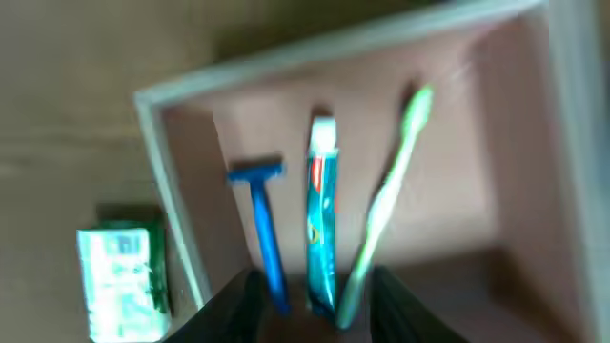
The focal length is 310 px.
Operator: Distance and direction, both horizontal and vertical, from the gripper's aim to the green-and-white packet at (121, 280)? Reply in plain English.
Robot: 13.2 cm left and 9.5 cm down to line up with the green-and-white packet at (121, 280).
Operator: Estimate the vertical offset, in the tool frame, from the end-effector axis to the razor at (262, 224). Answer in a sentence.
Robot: The up/down offset of the razor at (262, 224) from the tool axis, in the end effector's frame, is 6.1 cm down.
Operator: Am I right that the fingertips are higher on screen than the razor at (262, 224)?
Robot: No.
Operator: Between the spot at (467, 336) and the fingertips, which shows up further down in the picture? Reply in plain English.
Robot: In the picture, the spot at (467, 336) appears further down.
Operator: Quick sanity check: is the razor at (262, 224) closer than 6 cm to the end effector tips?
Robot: No.
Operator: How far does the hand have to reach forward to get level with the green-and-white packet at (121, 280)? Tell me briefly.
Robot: Roughly 9.2 cm ahead of the tips.
